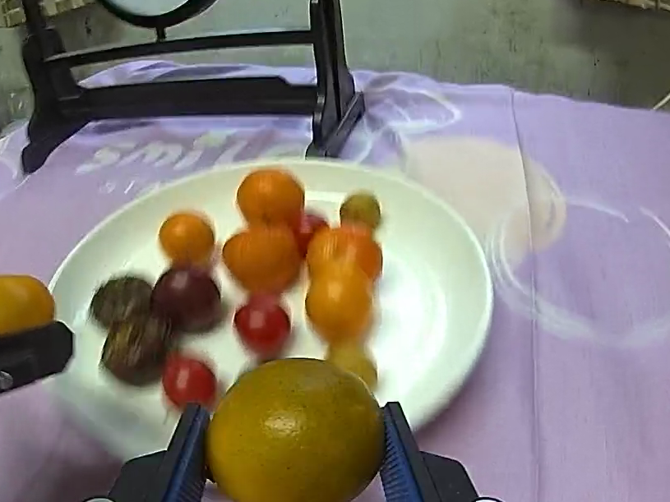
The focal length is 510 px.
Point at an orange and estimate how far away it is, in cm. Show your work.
Pixel: (271, 197)
Edge pixels: (237, 195), (303, 199)
Apparent size = √((303 − 237)² + (199 − 195)²) = 66 px
Physical size ≈ 4.4 cm
Depth = focal length × physical size / apparent size = 510 × 4.4 / 66 = 34.0 cm
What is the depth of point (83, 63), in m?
0.483
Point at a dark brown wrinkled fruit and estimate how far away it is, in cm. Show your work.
Pixel: (184, 297)
Edge pixels: (151, 299), (220, 299)
Apparent size = 220 − 151 = 69 px
Physical size ≈ 3.8 cm
Depth = focal length × physical size / apparent size = 510 × 3.8 / 69 = 28.1 cm
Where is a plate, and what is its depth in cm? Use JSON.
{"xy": [436, 289], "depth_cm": 28.5}
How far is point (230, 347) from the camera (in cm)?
27.5
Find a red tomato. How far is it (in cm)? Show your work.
Pixel: (261, 323)
Edge pixels: (245, 304), (282, 347)
Apparent size = √((282 − 245)² + (347 − 304)²) = 57 px
Physical size ≈ 2.9 cm
Depth = focal length × physical size / apparent size = 510 × 2.9 / 57 = 25.9 cm
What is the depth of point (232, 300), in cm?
30.4
